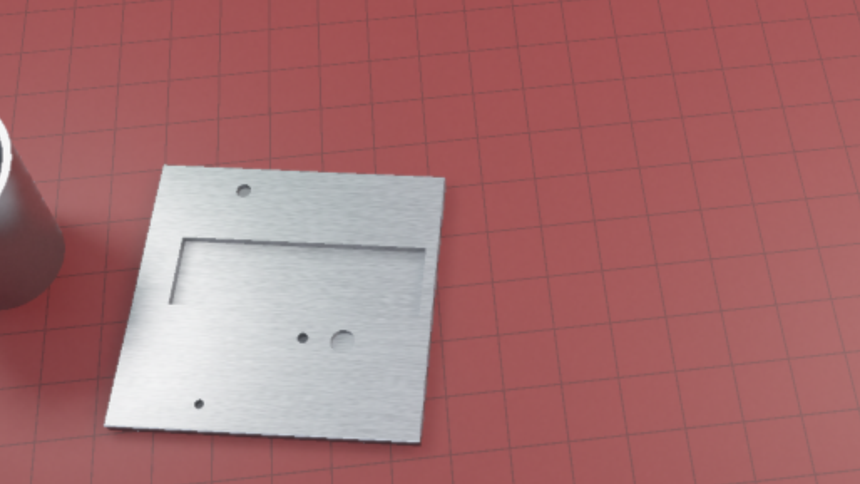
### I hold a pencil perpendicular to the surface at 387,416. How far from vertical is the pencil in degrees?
0

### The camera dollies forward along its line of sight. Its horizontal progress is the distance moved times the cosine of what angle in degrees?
66

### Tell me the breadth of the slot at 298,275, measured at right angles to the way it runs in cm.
4

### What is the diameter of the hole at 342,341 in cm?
1

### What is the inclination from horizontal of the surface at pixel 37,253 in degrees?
83

